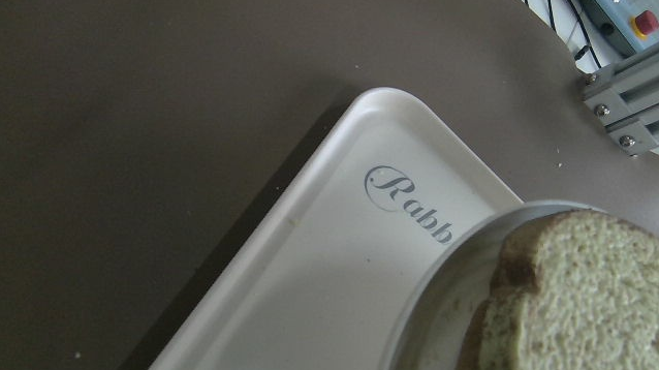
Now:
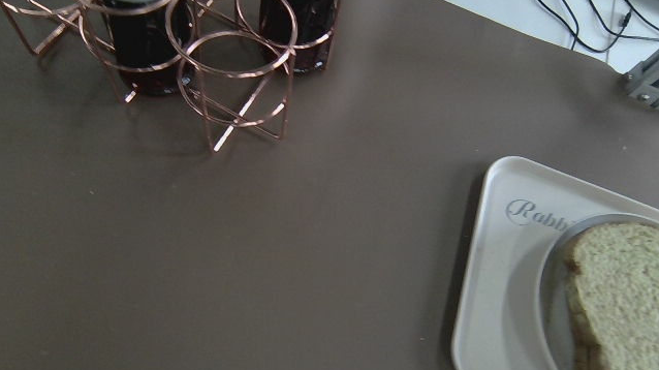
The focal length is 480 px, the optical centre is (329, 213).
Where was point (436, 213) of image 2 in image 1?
[238, 126]
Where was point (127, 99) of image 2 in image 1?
out of view
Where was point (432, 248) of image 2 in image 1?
[199, 183]
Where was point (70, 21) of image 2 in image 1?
out of view
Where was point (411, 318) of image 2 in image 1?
[78, 307]
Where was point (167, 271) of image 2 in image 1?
out of view
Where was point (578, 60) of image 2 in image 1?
[536, 25]
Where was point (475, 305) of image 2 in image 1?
[238, 322]
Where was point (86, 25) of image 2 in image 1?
out of view
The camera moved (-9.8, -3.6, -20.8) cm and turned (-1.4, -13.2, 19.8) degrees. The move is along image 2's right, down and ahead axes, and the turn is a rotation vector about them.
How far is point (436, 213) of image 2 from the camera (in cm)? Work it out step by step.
In image 1: (238, 126)
Lens distortion: small
With the camera's turn undone = (238, 126) rotated by (1.4, 13.2, -19.8) degrees = (322, 133)
Disparity in x = 322 - 436 = -114 px
Pixels from centre = 322 - 329 = -7 px
Depth = (focal length * move right - pixels from centre * move ahead) / disparity = (480 * (-9.8) - (-7) * (-20.8)) / (-114) = (-4704 - 145.6) / (-114) = -4849.6 / (-114) = 42.5 cm
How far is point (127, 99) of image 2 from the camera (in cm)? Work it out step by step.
In image 1: out of view, so can't triangulate
Estimated depth ~ 41.8 cm
